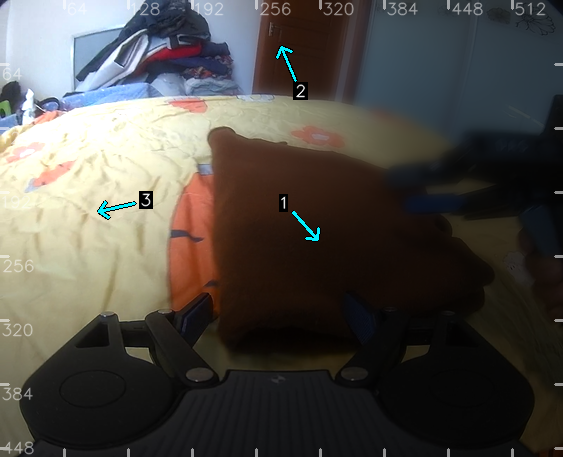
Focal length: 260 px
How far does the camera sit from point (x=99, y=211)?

Maybe 0.210 meters.

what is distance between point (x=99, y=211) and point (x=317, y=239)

Approximately 0.203 meters.

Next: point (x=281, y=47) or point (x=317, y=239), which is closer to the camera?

Point (x=317, y=239) is closer to the camera.

